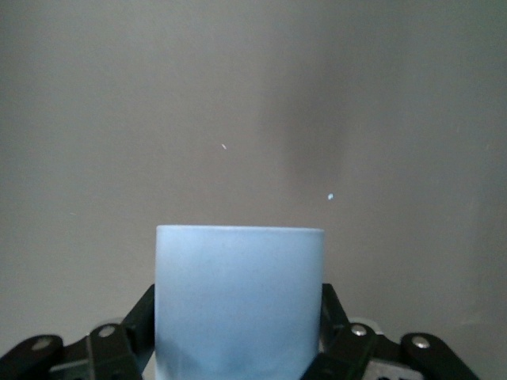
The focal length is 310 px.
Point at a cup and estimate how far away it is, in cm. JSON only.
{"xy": [238, 289], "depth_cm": 11.5}
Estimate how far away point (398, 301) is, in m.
0.413
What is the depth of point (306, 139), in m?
0.387
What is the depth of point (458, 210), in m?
0.407
